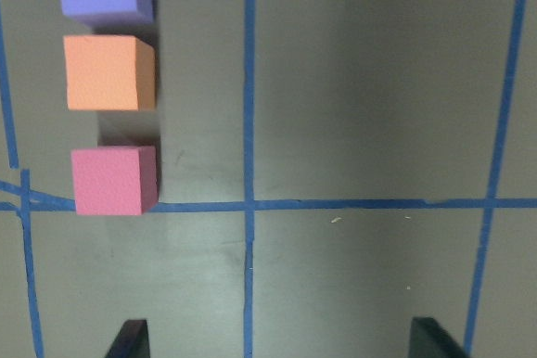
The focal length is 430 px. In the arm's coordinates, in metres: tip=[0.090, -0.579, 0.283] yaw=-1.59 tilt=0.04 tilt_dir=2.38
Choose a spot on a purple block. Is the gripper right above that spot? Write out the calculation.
Purple block: at (120, 16)
Going straight down, the gripper lands at: (272, 193)
Offset right in the picture ≈ -0.125 m
Offset up in the picture ≈ 0.159 m
Picture right, in the arm's axes = (cos(yaw), sin(yaw)) = (cos(-1.59), sin(-1.59)) = (-0.019, -1.000)
Picture up, in the arm's axes = (-sin(yaw), cos(yaw)) = (1.000, -0.019)
Move = offset right × picture right + offset up × picture up = -0.125 × (-0.019, -1.000) + 0.159 × (1.000, -0.019) = (0.161, 0.122) m
Target = tip + move = (0.090, -0.579) + (0.161, 0.122) = (0.251, -0.457) m
Distance to move = √(0.161² + 0.122²) = 0.202 m
Lined up (within 0.02 m)? 0.202 ≥ 0.02, so no
